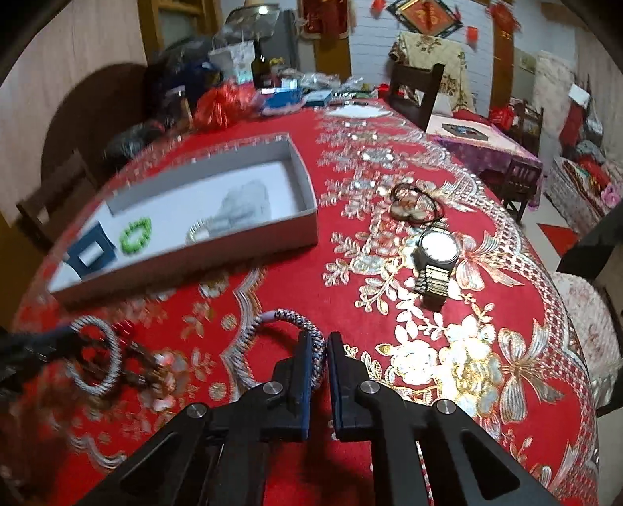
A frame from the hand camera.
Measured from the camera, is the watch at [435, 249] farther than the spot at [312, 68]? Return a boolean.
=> false
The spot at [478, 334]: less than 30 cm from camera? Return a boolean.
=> true
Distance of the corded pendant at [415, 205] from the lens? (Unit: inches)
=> The depth is 9.2 in.
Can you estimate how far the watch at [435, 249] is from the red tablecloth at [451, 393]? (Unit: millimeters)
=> I'd say 107 mm.
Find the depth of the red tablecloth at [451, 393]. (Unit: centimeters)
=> Looks like 10.8 cm.
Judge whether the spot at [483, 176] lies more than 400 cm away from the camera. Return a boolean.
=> false
